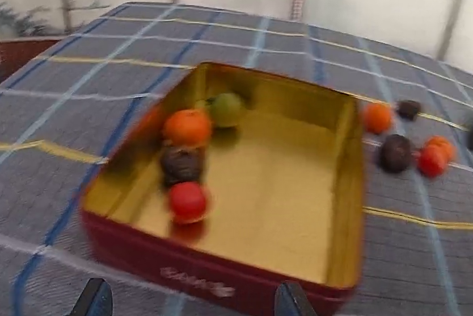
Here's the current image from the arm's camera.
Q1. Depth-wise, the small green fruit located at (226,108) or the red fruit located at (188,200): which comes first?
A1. red fruit

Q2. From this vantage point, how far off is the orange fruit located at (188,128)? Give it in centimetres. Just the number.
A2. 30.4

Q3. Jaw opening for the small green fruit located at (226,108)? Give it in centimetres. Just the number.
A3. 3.4

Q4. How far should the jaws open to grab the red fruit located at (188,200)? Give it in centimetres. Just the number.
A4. 2.7

